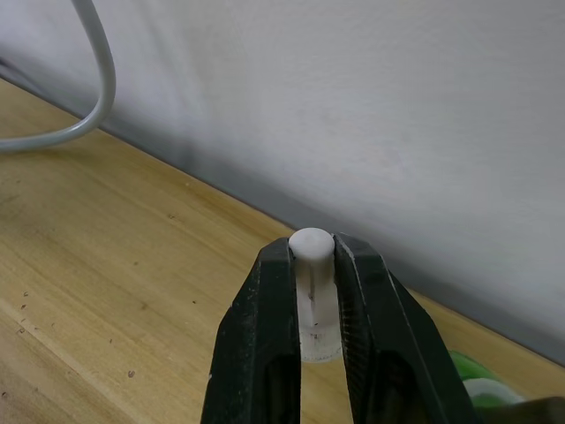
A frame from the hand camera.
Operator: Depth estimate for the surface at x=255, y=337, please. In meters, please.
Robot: About 0.062 m
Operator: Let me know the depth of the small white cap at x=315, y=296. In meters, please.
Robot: About 0.098 m
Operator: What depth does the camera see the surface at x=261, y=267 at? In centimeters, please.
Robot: About 7.8 cm
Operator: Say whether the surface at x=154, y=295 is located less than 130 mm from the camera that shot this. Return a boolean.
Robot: False
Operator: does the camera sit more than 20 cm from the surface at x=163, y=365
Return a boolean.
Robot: False
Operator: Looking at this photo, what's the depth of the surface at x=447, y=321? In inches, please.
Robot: About 6.2 in
